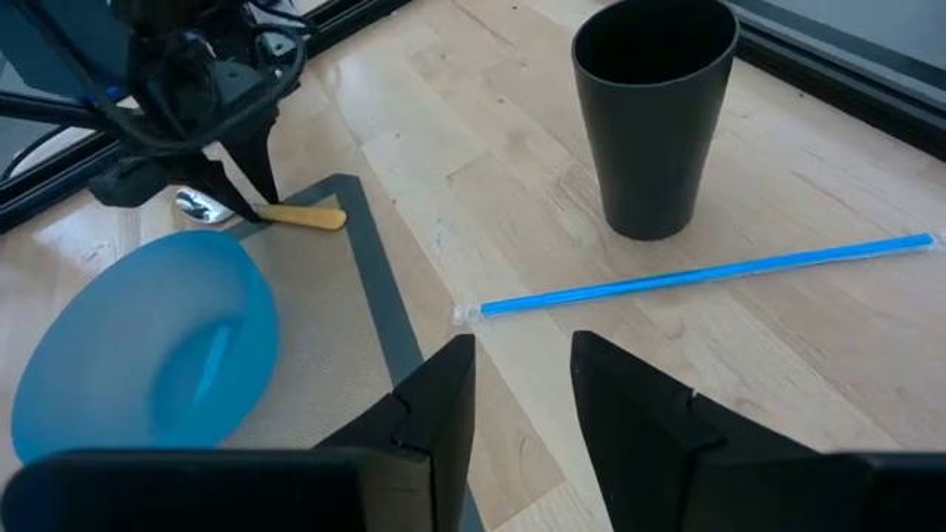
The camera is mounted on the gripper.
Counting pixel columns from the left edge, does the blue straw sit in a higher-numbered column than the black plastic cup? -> Yes.
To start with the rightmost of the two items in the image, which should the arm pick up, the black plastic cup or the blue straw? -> The blue straw.
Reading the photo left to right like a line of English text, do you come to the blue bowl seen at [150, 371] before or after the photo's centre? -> Before.
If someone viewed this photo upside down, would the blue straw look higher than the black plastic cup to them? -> Yes.
